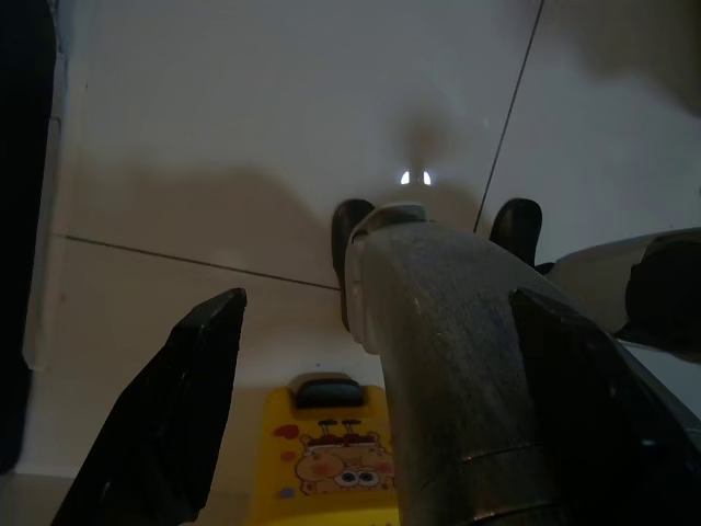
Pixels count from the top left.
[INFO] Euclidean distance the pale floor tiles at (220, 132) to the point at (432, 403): 49.6 cm
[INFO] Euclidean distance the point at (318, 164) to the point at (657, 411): 51.8 cm
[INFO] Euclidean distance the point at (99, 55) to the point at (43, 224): 20.4 cm
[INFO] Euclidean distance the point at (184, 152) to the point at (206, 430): 50.6 cm
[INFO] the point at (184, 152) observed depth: 52.9 cm
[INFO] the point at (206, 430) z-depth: 8.4 cm
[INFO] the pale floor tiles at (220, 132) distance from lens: 53.0 cm
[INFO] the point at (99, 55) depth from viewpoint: 48.7 cm
